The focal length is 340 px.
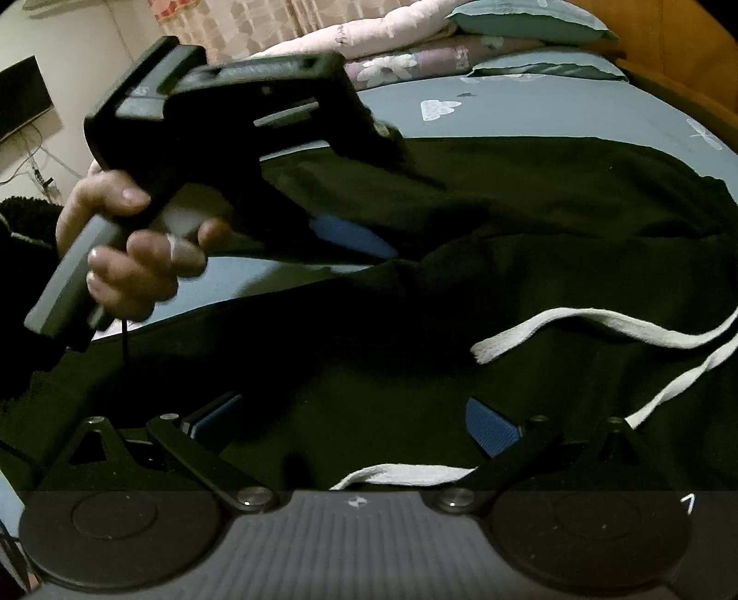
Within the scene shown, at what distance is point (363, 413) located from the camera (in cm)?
16.6

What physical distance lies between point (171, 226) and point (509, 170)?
11.29 inches

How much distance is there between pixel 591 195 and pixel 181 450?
31.1 cm

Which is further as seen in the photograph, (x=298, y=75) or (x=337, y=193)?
(x=337, y=193)

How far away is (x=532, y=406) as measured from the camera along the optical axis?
13.9cm

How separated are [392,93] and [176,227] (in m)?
0.694

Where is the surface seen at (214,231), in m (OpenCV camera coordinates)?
(-0.071, -0.042, 0.155)

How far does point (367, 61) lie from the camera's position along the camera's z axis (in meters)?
0.732

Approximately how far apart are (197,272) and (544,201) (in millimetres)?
253

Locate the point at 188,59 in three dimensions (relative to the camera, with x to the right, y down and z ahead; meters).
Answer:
(-0.093, -0.142, 0.131)

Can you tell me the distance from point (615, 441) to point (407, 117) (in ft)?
1.749

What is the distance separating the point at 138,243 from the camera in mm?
136

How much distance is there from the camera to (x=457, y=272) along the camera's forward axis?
7.23 inches

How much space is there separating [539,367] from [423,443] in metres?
0.067

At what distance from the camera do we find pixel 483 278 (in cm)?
17.8

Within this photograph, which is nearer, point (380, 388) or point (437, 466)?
point (437, 466)

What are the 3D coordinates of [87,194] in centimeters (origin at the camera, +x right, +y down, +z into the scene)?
(-14.7, -6.7, 13.4)

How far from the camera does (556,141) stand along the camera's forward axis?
0.956 ft

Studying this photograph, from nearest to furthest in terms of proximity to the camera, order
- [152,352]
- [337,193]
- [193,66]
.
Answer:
[193,66]
[152,352]
[337,193]

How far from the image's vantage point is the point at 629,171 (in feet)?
0.729

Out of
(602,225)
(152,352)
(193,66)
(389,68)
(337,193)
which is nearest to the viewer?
(193,66)

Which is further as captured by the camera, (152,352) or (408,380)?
(152,352)

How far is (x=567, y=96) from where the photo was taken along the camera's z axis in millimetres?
444
